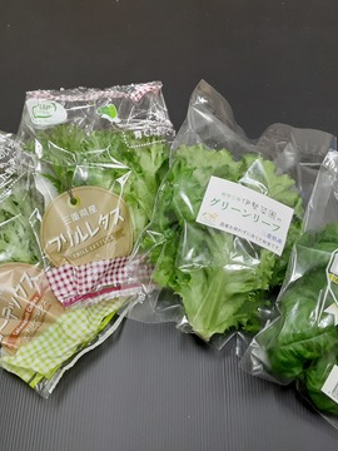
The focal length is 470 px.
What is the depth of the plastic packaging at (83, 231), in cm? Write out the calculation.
Opposite edges: (81, 88), (56, 379)
Physical size ≈ 34.9 cm
Size in the image = √((81 − 56)² + (379 − 88)²) = 292 px
Depth = focal length × physical size / size in the image = 470 × 34.9 / 292 = 56.2 cm
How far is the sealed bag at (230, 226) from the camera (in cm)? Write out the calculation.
Opposite edges: (223, 96), (134, 320)
Physical size ≈ 28.5 cm
Size in the image = √((223 − 134)² + (320 − 96)²) = 241 px
Depth = focal length × physical size / size in the image = 470 × 28.5 / 241 = 55.6 cm
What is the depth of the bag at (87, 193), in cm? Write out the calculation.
Opposite edges: (76, 88), (76, 280)
Physical size ≈ 22.9 cm
Size in the image = 280 − 88 = 192 px
Depth = focal length × physical size / size in the image = 470 × 22.9 / 192 = 56.1 cm
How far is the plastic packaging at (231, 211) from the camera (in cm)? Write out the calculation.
Opposite edges: (220, 94), (130, 319)
Physical size ≈ 28.6 cm
Size in the image = √((220 − 130)² + (319 − 94)²) = 242 px
Depth = focal length × physical size / size in the image = 470 × 28.6 / 242 = 55.5 cm
